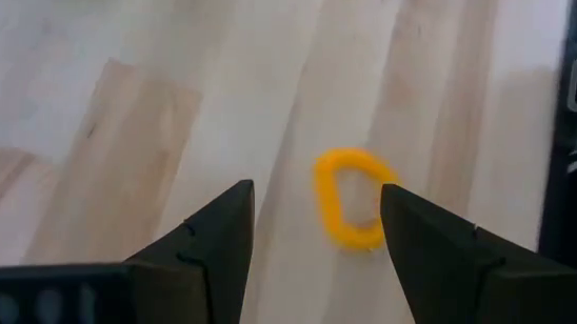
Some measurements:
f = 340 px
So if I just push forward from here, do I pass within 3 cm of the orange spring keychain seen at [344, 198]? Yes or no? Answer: No
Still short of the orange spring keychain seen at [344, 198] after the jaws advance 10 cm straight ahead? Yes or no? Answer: No
